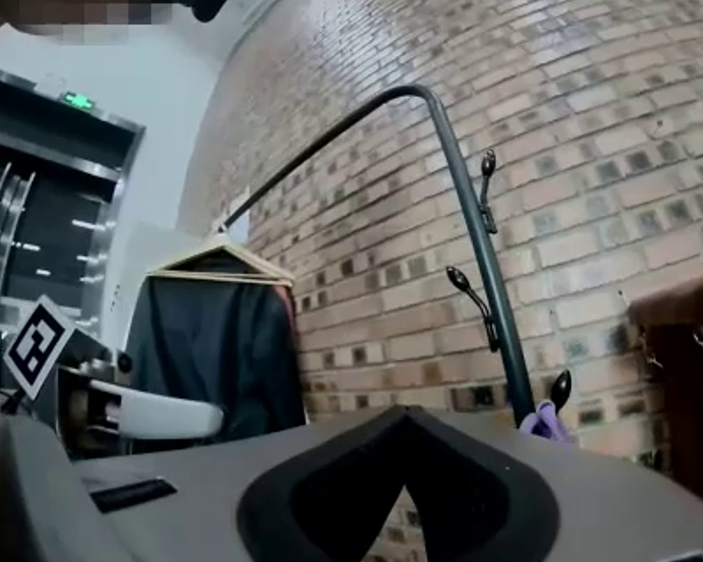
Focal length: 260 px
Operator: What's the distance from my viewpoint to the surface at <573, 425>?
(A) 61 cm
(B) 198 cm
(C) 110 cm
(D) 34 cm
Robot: D
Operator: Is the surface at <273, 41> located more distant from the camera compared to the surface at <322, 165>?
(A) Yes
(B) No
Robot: A
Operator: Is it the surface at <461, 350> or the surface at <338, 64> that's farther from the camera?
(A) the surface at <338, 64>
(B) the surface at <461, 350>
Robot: A
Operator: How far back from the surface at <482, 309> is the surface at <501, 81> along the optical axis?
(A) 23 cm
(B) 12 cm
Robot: A
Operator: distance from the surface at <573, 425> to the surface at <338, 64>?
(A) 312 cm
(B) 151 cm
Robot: B
